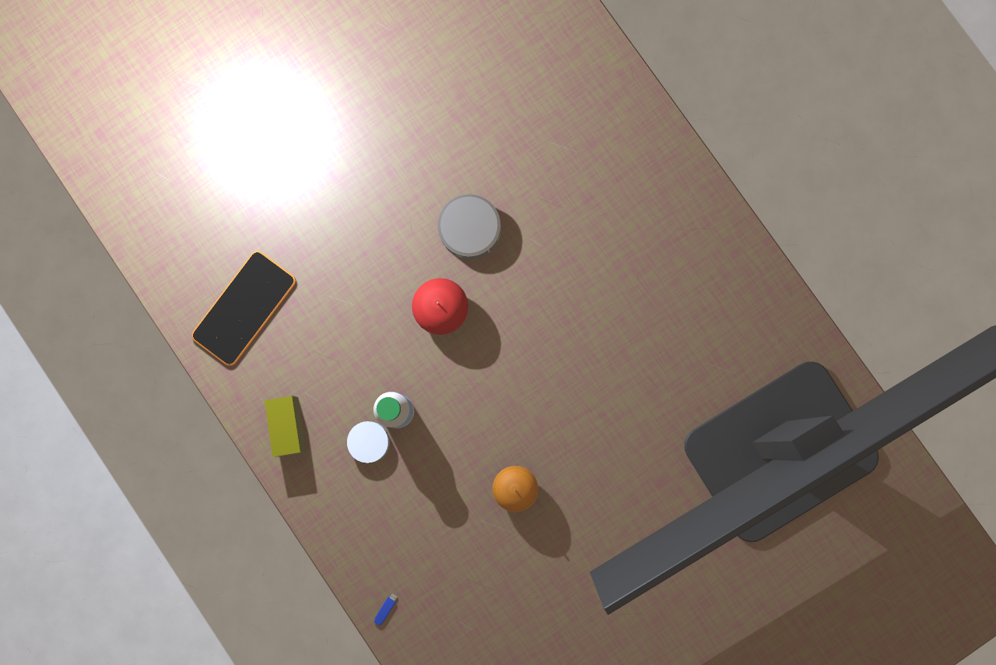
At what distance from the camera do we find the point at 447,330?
5.529 feet

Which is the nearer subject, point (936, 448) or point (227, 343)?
point (227, 343)

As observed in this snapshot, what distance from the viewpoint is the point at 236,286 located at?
174.2 cm

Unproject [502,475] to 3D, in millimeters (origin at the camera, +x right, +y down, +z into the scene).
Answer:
(6, 188, 1668)

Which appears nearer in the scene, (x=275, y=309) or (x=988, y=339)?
(x=988, y=339)

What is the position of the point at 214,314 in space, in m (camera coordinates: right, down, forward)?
(-0.388, -0.025, 1.739)

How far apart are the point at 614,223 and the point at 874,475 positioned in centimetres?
48.5

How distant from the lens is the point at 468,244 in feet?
5.606

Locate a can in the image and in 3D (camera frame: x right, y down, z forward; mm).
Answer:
(469, 226), at (-38, -142, 1711)

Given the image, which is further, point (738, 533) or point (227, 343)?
point (227, 343)

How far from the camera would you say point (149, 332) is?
2.429 metres

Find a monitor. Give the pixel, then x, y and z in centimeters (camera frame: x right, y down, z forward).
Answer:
[794,462], at (34.3, 15.0, 146.7)

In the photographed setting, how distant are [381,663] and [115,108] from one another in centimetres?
85.0

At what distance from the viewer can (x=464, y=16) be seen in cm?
177.4

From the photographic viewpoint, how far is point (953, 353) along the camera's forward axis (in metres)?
1.578

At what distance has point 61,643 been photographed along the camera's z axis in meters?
2.380

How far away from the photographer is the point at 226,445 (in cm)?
240.4

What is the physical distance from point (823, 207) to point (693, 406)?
0.848 m

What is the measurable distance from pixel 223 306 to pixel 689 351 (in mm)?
639
